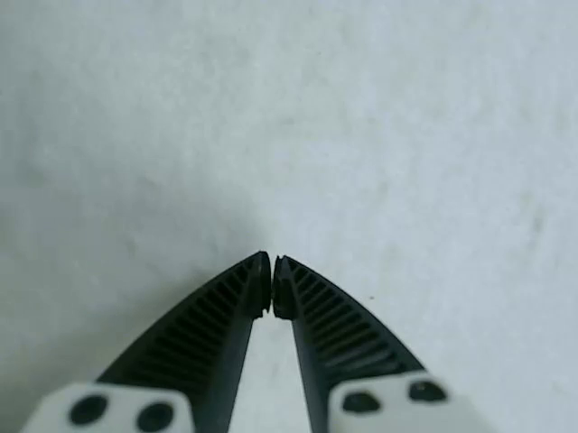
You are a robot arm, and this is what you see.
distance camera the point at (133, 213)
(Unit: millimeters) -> 150 millimeters
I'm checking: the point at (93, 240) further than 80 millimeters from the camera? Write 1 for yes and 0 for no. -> 1
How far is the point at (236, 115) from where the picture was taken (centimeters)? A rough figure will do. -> 16 centimeters
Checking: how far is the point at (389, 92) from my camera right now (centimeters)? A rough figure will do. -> 18 centimeters
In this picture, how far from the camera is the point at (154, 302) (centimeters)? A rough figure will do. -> 15 centimeters
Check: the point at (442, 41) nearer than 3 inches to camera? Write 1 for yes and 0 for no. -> 0
